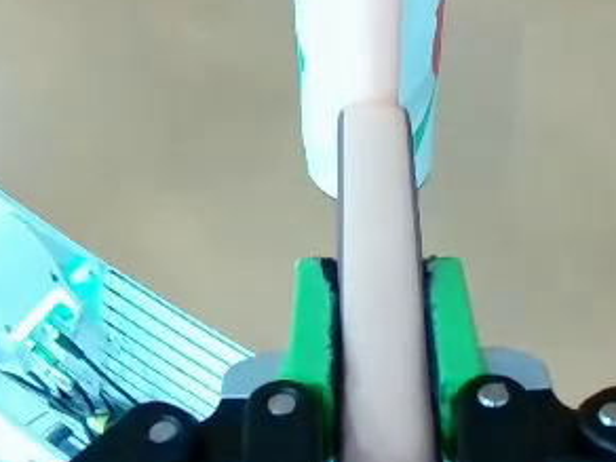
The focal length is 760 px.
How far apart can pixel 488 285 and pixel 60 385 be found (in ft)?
2.098

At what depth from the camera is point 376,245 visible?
0.478 ft

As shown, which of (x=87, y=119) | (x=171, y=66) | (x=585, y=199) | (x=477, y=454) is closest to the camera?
(x=477, y=454)

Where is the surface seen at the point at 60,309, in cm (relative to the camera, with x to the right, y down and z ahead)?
(-26.9, 8.8, 80.0)

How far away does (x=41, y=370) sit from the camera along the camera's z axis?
84.0 centimetres

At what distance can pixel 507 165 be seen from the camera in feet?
1.204

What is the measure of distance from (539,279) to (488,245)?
0.109ft

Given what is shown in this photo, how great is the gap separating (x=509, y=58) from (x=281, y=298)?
0.783ft

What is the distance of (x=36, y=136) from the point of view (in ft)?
1.799

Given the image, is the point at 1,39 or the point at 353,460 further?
the point at 1,39

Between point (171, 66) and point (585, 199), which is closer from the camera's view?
point (585, 199)

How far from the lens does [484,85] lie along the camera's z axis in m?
0.348

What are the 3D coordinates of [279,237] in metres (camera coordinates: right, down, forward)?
(-0.018, 0.004, 0.474)

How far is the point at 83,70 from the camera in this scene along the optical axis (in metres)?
0.484

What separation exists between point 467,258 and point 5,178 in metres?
0.393

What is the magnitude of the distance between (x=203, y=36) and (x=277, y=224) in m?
0.124

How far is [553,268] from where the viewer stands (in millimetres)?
387

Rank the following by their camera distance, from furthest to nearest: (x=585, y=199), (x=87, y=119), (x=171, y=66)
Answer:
(x=87, y=119), (x=171, y=66), (x=585, y=199)

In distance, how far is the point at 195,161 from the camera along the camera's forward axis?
475 mm

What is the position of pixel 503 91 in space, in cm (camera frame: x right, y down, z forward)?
(9.1, -6.5, 34.5)

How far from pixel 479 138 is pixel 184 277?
26.4 cm

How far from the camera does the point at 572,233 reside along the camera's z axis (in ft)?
1.212
